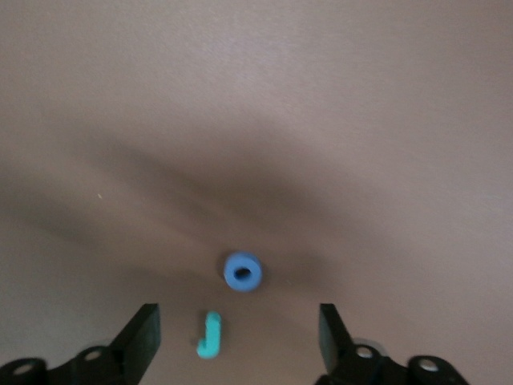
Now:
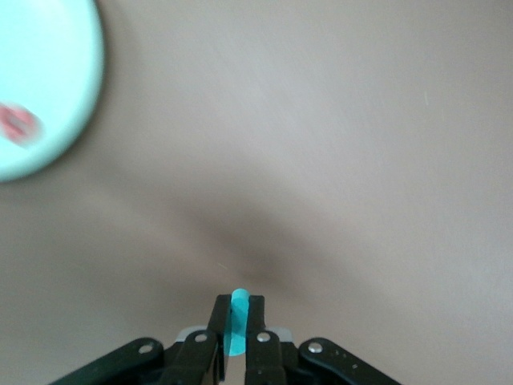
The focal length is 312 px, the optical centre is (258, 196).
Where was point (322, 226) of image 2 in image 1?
[225, 131]
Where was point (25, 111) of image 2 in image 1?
out of view
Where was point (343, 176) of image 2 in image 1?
[243, 55]
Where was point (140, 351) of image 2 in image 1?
on the gripper
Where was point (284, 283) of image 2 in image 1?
[187, 213]
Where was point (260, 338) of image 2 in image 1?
on the gripper
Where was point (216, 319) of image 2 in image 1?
on the gripper
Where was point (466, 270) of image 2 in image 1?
[422, 172]
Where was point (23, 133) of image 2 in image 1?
out of view
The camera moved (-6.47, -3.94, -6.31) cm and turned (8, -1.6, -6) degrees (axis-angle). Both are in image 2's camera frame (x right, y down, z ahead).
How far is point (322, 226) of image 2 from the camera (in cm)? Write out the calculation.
Match in image 1: (225, 131)
Lens distortion: small
Corrected for the turn = (225, 131) rotated by (-8, 1.6, 6) degrees = (239, 173)
Shift in x = 239 - 322 = -83 px
Pixels from centre = 239 - 258 = -19 px
Depth = (focal length · move right - pixels from centre · move ahead) / shift = (312 · (-6.47) - (-19) · (-6.31)) / (-83) = (-2018.64 - 119.89) / (-83) = -2138.53 / (-83) = 25.8 cm
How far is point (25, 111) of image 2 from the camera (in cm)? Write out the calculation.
Match in image 1: out of view, so can't triangulate
Depth by eye ≈ 23.7 cm
